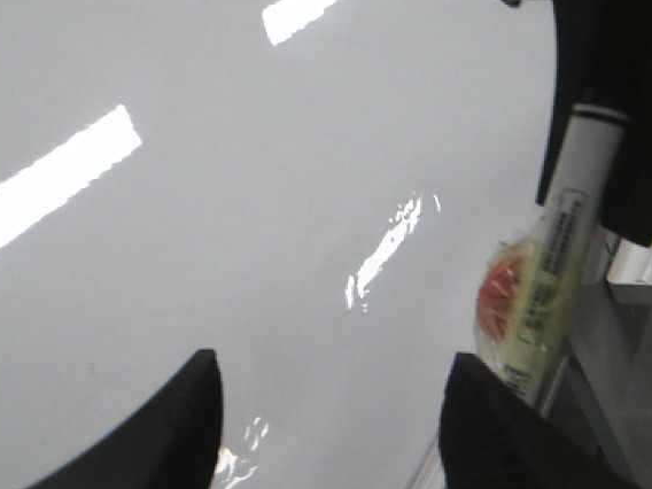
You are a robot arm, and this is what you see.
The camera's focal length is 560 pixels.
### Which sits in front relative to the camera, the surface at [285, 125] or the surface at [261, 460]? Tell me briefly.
the surface at [261, 460]

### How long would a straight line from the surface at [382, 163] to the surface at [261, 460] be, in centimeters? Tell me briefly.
About 21.8 cm apart.

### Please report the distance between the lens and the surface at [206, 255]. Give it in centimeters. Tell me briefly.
Maybe 33.0 cm.

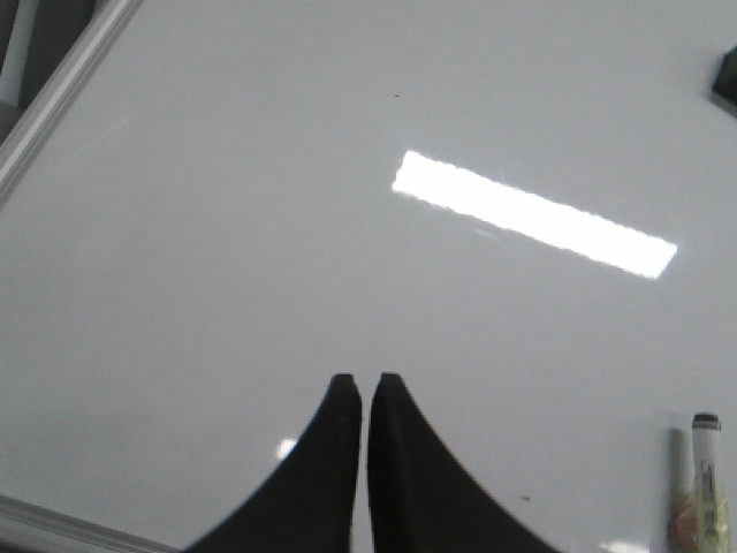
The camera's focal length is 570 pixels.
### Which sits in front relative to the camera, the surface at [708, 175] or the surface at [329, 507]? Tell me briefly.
the surface at [329, 507]

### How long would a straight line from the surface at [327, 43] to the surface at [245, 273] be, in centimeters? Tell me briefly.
About 17.3 cm apart.

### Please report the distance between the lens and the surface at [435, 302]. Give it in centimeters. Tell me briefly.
Maybe 34.8 cm.

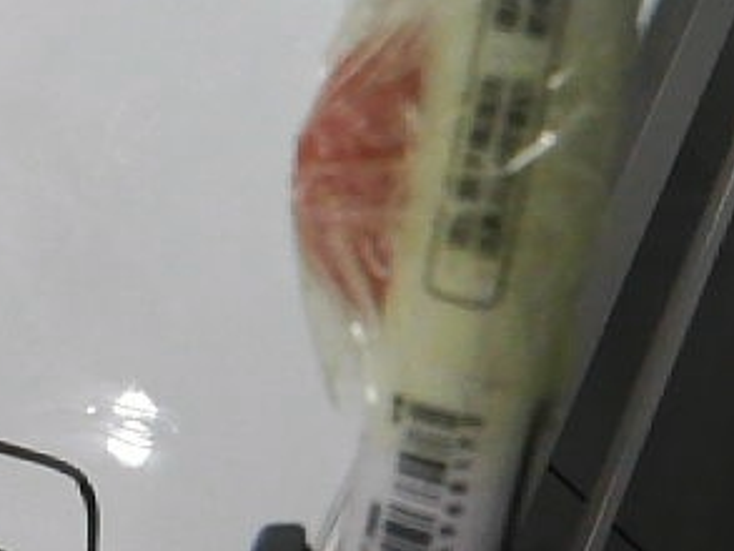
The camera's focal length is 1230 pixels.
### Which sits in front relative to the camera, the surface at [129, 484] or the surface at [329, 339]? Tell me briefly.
the surface at [329, 339]

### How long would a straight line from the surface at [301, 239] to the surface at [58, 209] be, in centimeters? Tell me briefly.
About 18.3 cm apart.

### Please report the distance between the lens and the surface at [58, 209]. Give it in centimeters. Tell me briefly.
Maybe 27.5 cm.

